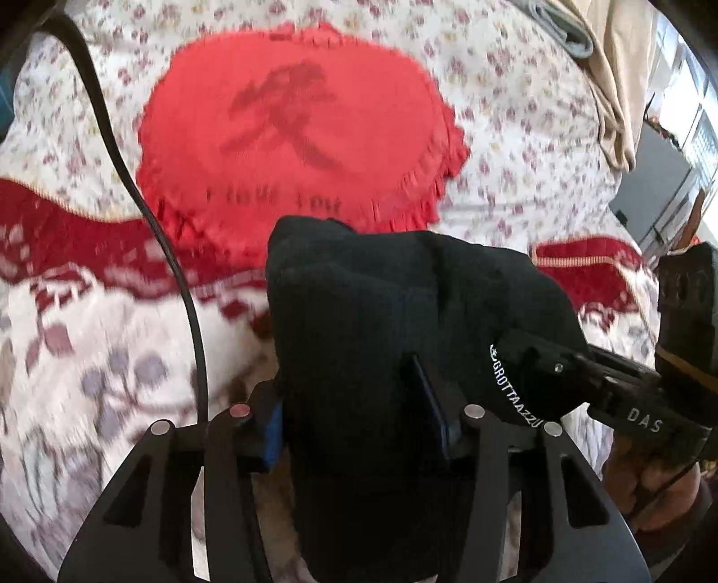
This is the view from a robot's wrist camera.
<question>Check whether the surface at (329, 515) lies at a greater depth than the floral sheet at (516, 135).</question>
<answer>Nope.</answer>
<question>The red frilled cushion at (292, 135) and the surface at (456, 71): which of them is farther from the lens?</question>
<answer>Between the red frilled cushion at (292, 135) and the surface at (456, 71), the greater distance from the camera belongs to the surface at (456, 71).</answer>
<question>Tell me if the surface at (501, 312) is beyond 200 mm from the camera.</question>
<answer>Nope.</answer>
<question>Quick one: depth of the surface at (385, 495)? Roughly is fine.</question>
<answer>The distance from the camera to the surface at (385, 495) comes out to 85 mm.</answer>
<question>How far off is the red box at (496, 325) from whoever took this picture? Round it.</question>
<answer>This image doesn't seem to have a red box in it.</answer>
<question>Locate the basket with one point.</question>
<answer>I can't see the basket here.</answer>
